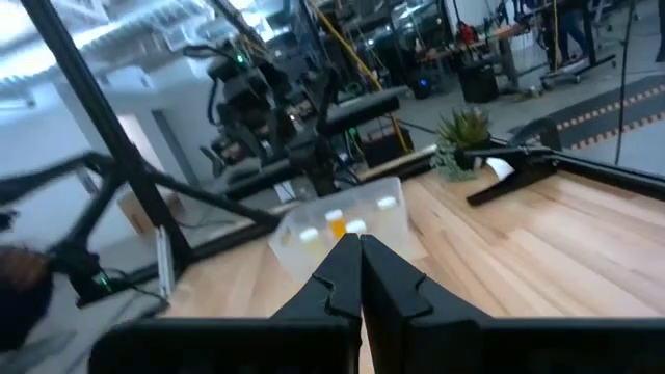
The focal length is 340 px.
Rotate the picture 90 degrees clockwise. Does the white cap at 334,214 end up above or below the green plant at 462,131?
above

From the camera's spot, on which side of the green plant should I tell someone to look for the white cap at 334,214, right or left?
left

